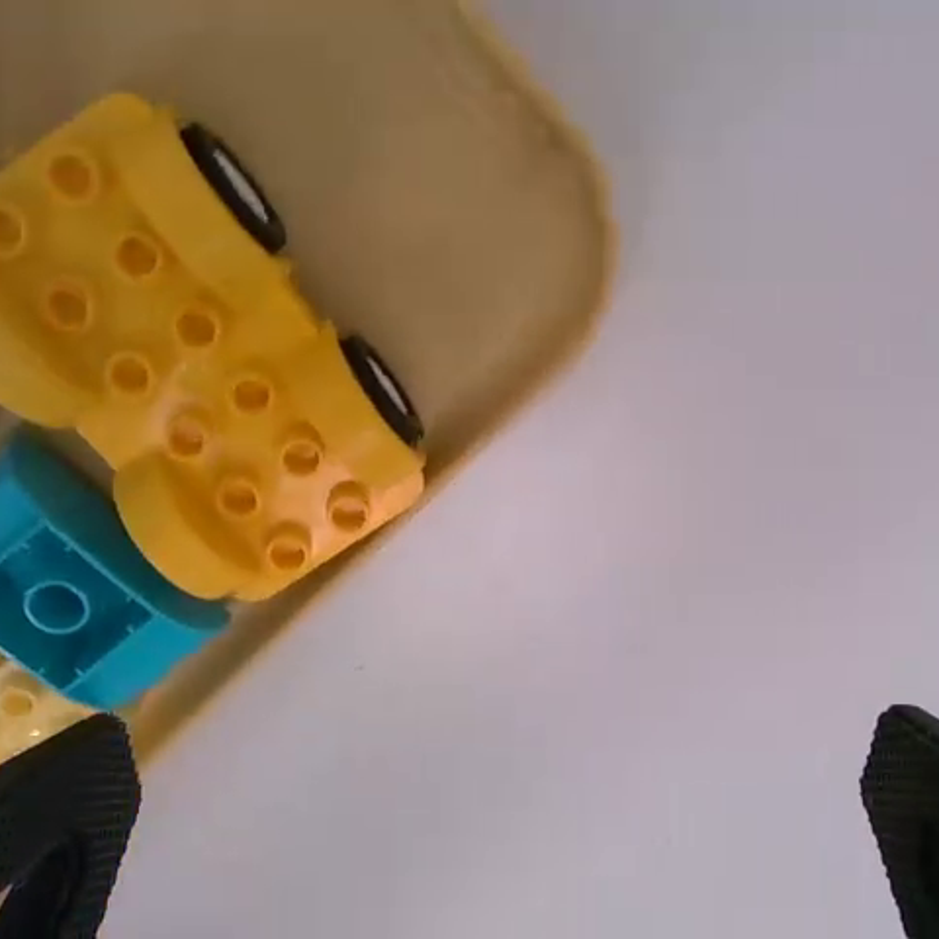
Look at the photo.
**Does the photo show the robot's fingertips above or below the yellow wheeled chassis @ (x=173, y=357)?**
Below.

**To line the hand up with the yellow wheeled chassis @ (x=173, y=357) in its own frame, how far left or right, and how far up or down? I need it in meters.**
0.064 meters to the left, 0.029 meters up.

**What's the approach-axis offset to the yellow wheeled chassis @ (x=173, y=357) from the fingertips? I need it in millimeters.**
About 73 millimeters.

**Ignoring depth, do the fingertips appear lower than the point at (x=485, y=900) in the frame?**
No.

